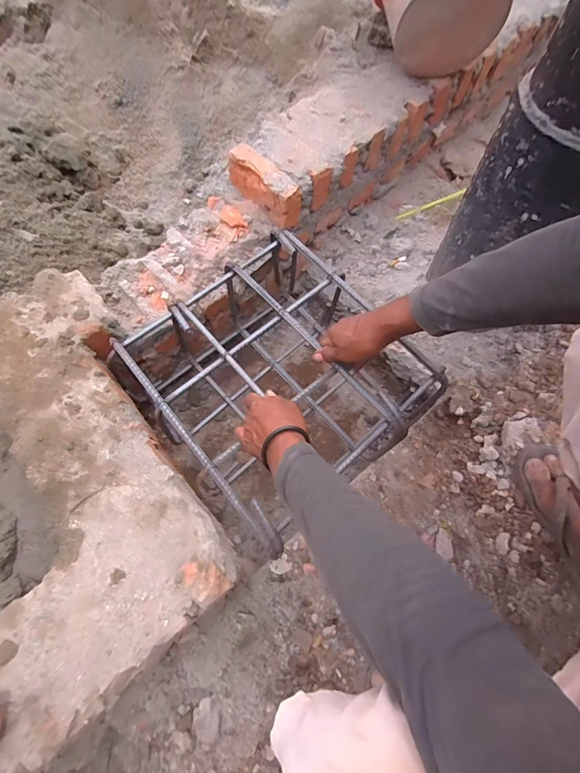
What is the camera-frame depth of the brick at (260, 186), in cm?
71.6
